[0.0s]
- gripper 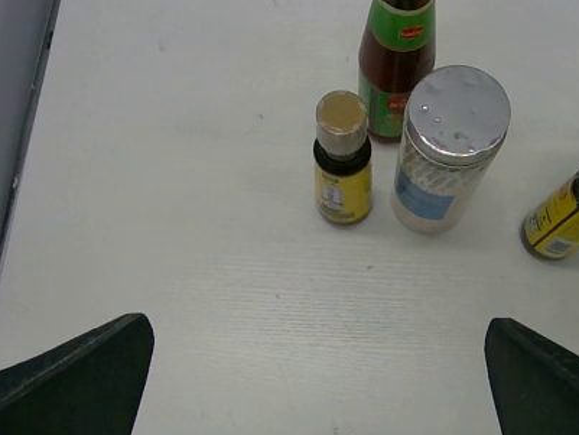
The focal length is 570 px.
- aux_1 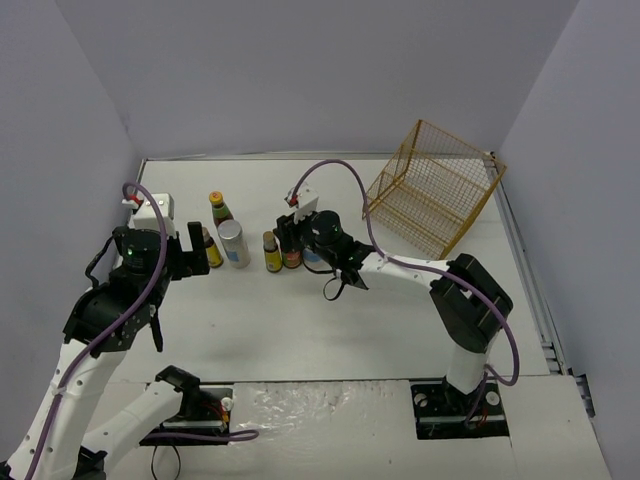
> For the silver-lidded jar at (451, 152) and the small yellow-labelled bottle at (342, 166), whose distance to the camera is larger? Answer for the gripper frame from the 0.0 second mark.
The small yellow-labelled bottle.
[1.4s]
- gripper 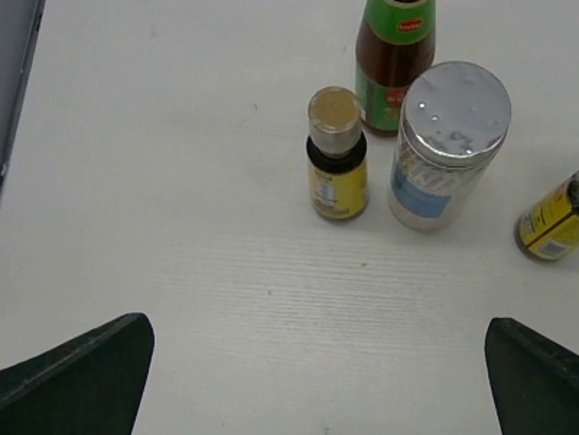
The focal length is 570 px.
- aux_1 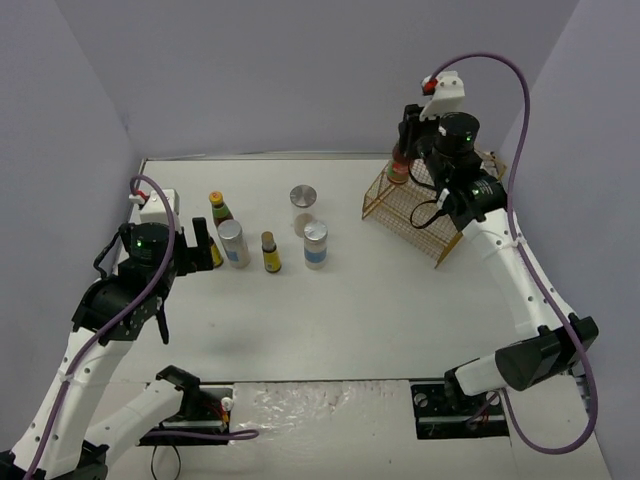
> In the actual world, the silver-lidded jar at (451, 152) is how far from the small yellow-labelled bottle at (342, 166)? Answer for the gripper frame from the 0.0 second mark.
7 cm.
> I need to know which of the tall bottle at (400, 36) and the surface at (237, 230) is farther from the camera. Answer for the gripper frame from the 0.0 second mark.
The surface at (237, 230).
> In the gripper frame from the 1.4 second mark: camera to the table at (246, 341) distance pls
42 cm.
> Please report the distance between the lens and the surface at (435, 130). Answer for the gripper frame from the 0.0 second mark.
30 cm.
